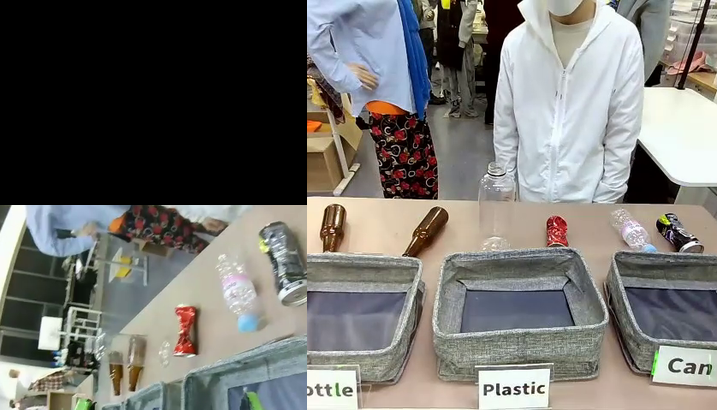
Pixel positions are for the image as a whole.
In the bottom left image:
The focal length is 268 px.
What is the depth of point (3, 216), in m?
4.854
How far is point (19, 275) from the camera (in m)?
5.443
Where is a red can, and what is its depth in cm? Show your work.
Pixel: (183, 330)
Edges: (185, 306), (185, 355)
Apparent size = 355 − 306 = 49 px
True size ≈ 11.7 cm
Depth = focal length × true size / apparent size = 268 × 11.7 / 49 = 64.0 cm
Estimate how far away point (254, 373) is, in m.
0.416
